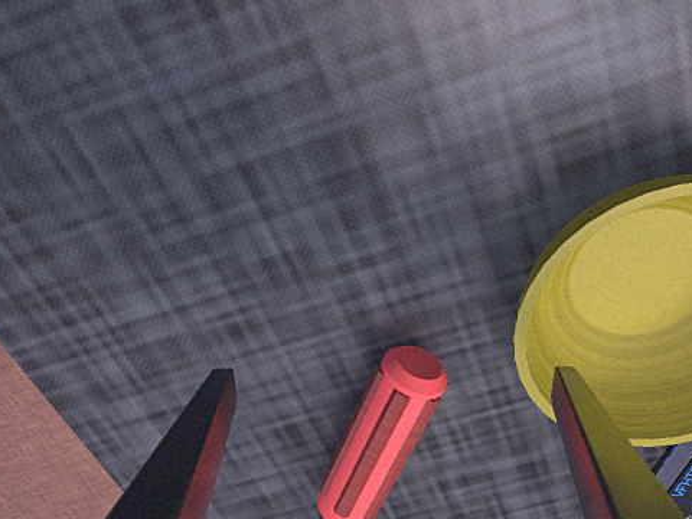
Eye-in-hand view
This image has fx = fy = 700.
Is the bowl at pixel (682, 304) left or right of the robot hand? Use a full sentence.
In this image, the bowl at pixel (682, 304) sits on the gripper's right.
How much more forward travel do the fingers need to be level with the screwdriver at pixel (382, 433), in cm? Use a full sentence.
The fingertips would draw even with the screwdriver at pixel (382, 433) after a forward move of 3.2 cm.
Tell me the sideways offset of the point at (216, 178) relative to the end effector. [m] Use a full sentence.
The lateral shift required before the jaws line up with the point at (216, 178) is 0.047 m left.
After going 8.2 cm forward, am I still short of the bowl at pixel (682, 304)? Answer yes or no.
no
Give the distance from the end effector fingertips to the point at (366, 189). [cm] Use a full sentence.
The straight-line distance between the gripper tips and the point at (366, 189) is 5.7 cm.
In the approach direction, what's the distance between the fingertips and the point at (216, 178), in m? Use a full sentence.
Measured along the approach axis, the fingertips are short of the point at (216, 178) by 0.049 m.
